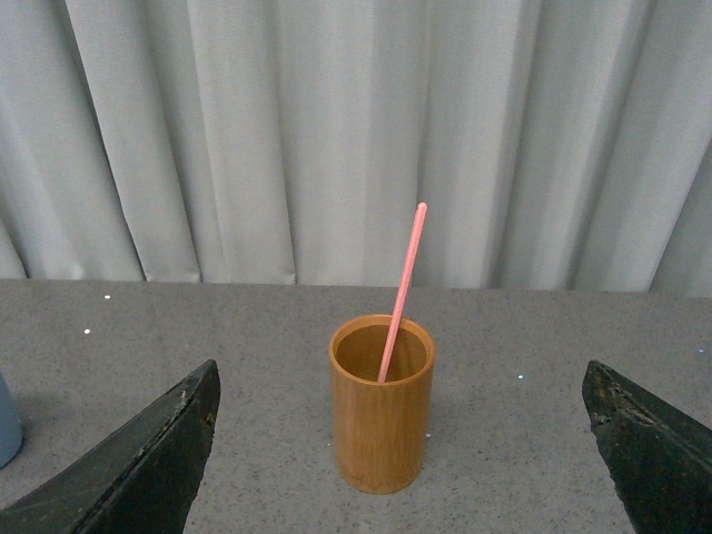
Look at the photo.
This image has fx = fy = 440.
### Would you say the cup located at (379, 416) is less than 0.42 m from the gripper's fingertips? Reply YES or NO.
YES.

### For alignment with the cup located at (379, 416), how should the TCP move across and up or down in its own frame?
Right 0.009 m and down 0.184 m.

